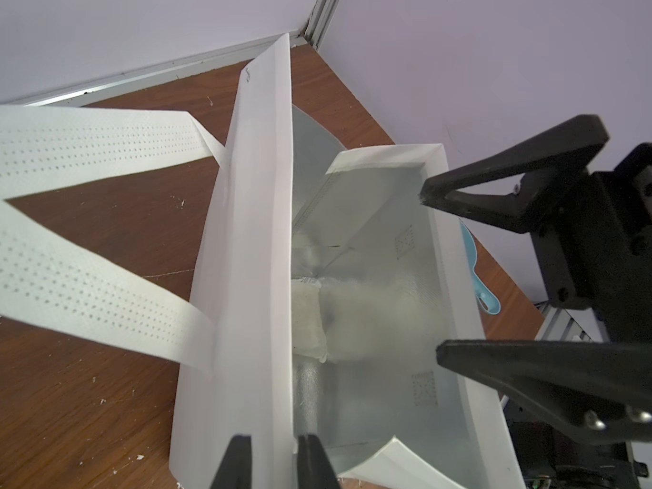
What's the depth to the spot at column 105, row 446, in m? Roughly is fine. 0.28
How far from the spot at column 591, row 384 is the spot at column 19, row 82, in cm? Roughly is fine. 62
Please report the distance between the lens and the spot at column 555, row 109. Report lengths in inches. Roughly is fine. 21
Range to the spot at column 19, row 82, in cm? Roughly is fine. 38
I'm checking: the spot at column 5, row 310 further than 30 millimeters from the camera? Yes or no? yes
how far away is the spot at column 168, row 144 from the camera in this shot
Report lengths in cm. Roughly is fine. 15
